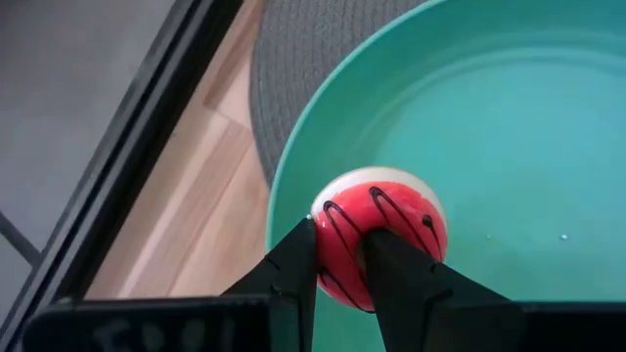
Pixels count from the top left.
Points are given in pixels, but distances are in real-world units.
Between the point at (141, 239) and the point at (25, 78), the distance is 81.0 inches.
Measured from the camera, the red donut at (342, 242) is 3.8 inches away.
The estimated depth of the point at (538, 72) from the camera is 5.1 inches.
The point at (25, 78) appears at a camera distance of 63.3 inches.
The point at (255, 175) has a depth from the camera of 6.5 inches.
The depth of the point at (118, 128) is 6.9 inches.
